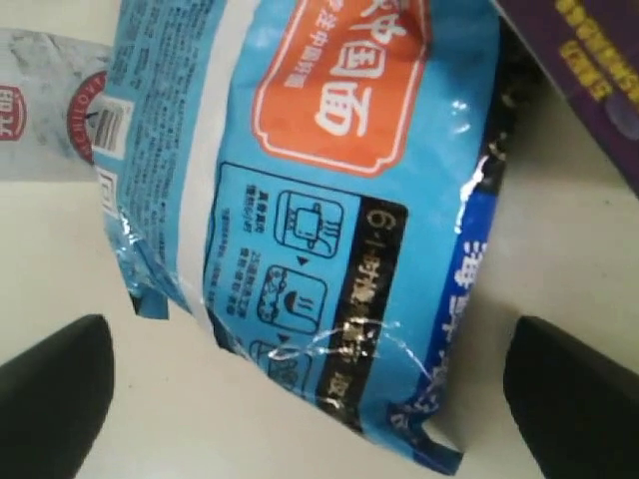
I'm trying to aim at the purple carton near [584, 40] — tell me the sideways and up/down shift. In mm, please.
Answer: 45 millimeters right and 71 millimeters up, roughly.
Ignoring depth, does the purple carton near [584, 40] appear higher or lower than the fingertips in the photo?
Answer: In the photo, the purple carton near [584, 40] appears higher than the fingertips.
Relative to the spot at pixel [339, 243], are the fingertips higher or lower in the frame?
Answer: The fingertips are lower in the frame.
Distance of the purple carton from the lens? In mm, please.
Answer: The depth is 84 millimeters.
